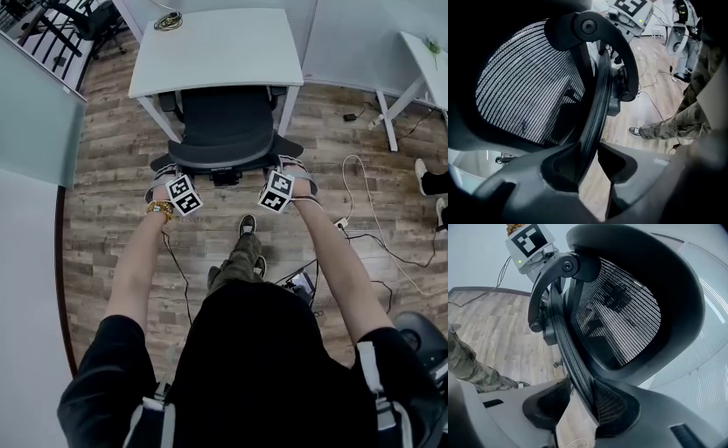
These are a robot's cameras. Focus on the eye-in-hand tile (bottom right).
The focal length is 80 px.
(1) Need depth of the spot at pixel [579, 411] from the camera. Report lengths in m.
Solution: 0.709m
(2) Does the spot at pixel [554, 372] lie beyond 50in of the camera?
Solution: No
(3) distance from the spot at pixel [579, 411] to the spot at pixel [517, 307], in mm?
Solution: 1793mm
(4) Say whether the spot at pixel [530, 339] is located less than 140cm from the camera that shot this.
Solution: Yes
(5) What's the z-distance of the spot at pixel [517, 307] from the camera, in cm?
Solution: 103.2cm
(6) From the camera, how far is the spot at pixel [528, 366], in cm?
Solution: 71.1cm
